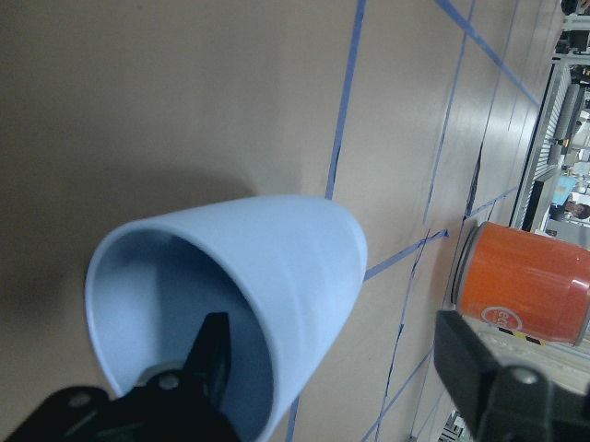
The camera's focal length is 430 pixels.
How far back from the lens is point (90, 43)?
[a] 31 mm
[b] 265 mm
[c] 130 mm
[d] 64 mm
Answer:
c
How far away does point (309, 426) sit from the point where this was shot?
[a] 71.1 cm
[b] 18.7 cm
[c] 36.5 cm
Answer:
c
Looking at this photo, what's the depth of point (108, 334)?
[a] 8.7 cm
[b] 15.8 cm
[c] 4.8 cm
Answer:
b
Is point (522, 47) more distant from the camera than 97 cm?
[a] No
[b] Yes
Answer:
a
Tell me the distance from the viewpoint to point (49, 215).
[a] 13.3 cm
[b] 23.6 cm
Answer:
a
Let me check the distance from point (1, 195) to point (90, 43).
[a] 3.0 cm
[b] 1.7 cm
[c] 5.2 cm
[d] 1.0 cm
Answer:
c
